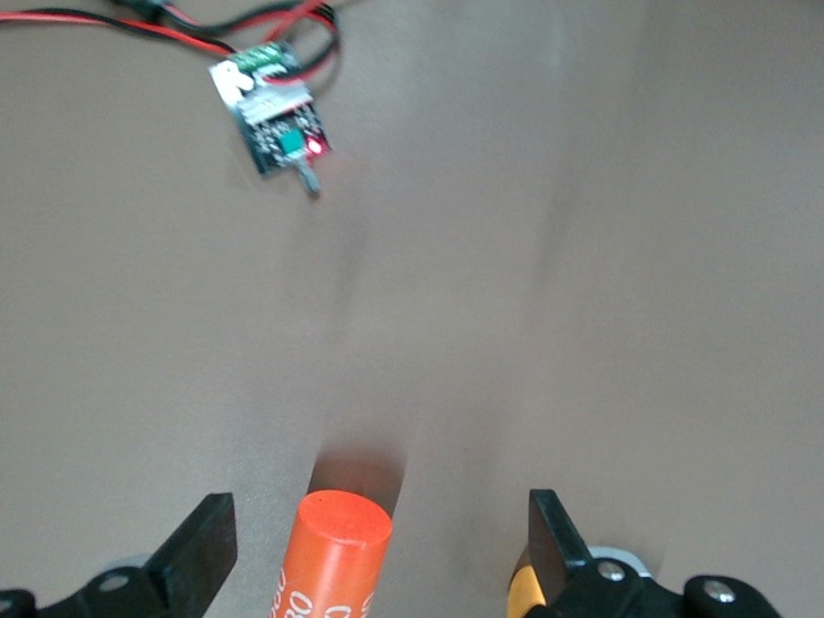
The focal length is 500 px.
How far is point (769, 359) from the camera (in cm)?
26.7
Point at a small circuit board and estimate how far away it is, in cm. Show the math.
Position in the image: (276, 115)
Opposite edges: (245, 139), (313, 105)
Apparent size = √((313 - 245)² + (139 - 105)²) = 76 px
Real size ≈ 3.4 cm
Depth = focal length × real size / apparent size = 500 × 3.4 / 76 = 22.4 cm
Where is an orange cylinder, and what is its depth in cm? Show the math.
Position in the image: (341, 531)
Opposite edges: (288, 549), (378, 573)
Apparent size = √((378 - 288)² + (573 - 549)²) = 93 px
Real size ≈ 4.3 cm
Depth = focal length × real size / apparent size = 500 × 4.3 / 93 = 23.1 cm
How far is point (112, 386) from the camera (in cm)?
23.8
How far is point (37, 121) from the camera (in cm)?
22.1
